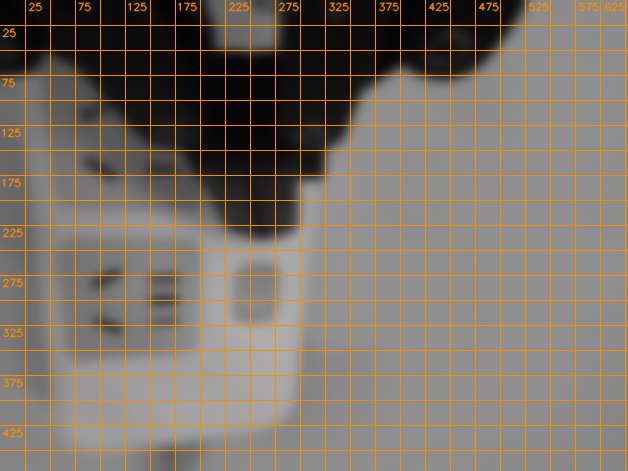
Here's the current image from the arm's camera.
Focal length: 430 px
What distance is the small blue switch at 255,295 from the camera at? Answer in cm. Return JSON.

{"answer_cm": 12.2}

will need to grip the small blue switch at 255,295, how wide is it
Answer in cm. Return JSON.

{"answer_cm": 1.1}

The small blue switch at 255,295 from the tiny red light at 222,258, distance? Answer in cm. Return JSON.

{"answer_cm": 1.5}

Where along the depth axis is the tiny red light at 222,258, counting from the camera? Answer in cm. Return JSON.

{"answer_cm": 11.6}

